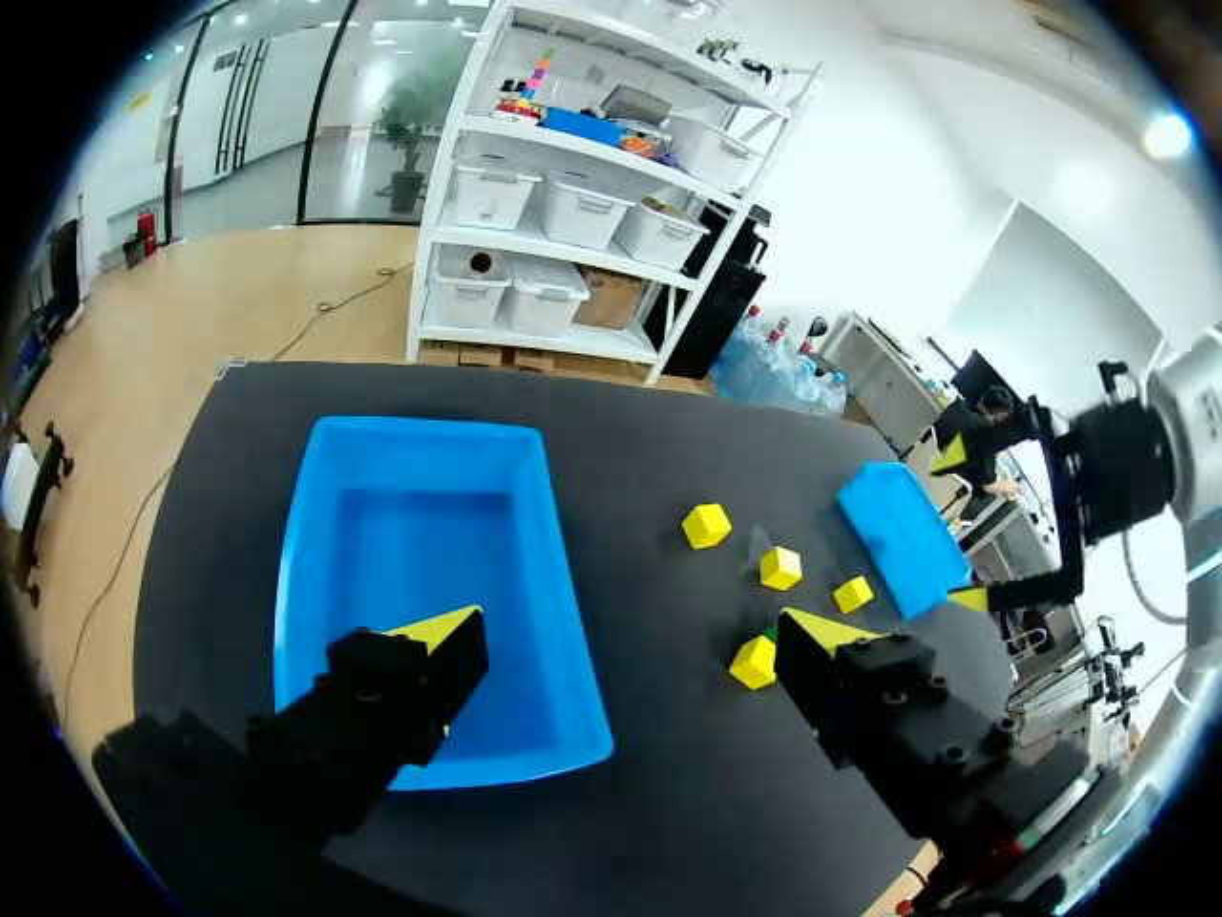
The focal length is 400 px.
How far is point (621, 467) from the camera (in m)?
0.406
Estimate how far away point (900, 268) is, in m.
2.101
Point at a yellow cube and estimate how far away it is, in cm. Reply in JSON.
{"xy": [707, 526], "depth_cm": 36.0}
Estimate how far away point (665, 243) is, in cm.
138.1
